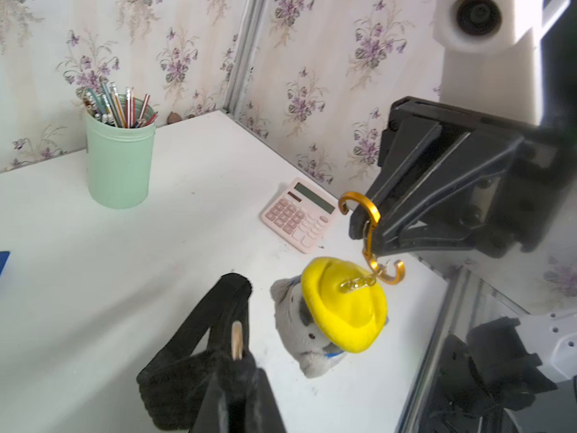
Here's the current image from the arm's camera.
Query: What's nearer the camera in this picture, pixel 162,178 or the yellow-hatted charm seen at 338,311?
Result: The yellow-hatted charm seen at 338,311
